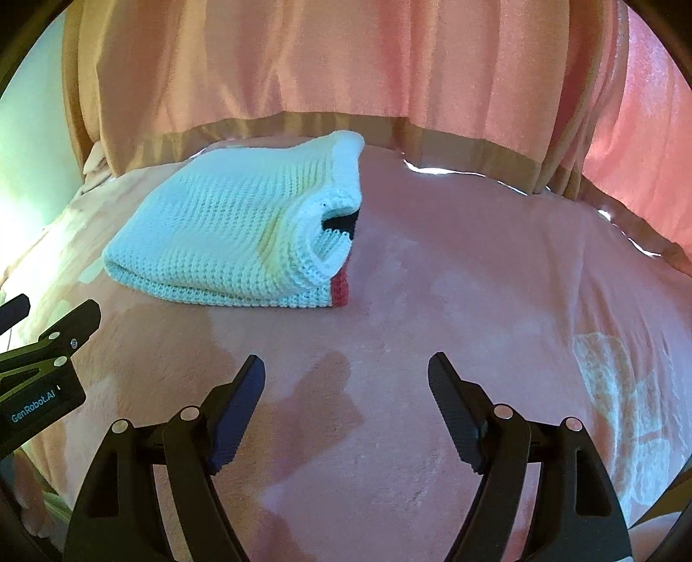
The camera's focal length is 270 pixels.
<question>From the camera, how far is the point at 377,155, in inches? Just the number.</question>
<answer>17.9</answer>
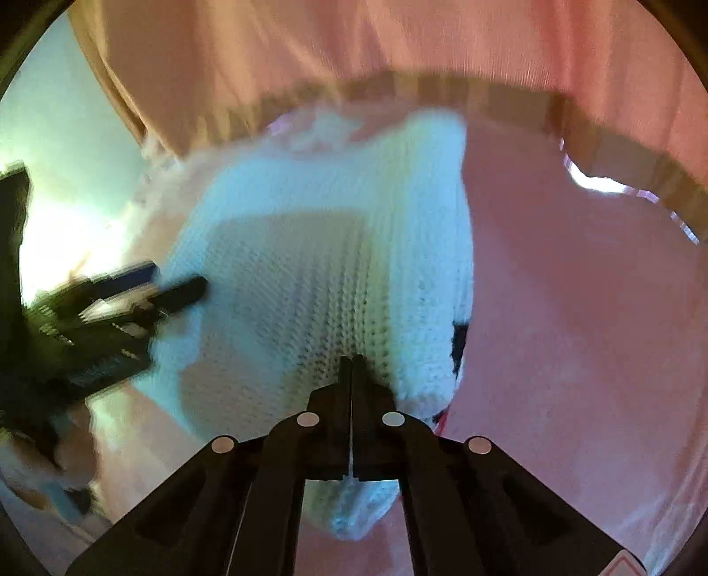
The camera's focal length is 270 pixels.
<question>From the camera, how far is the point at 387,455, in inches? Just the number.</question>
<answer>2.6</answer>
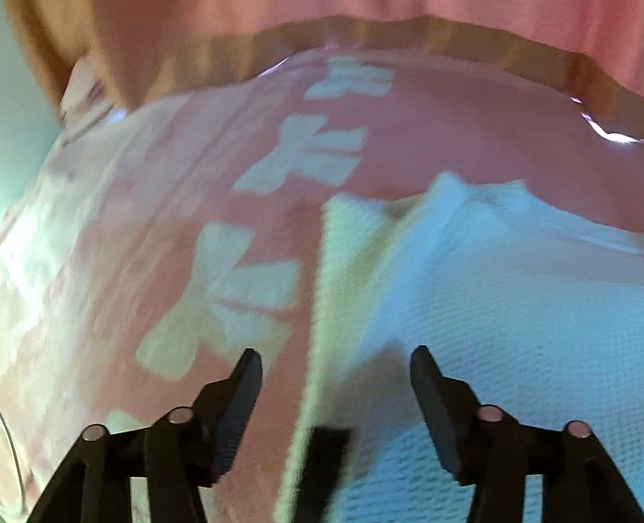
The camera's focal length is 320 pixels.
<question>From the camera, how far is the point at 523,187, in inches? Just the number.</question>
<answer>8.1</answer>
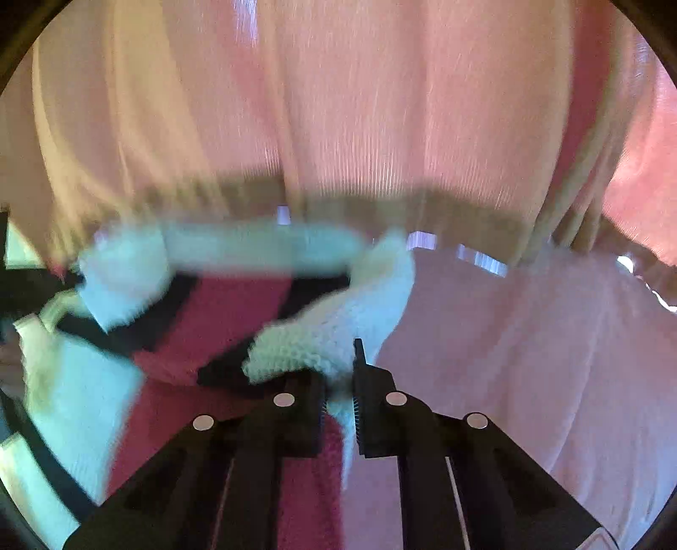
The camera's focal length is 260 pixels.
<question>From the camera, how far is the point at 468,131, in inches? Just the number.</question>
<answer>6.9</answer>
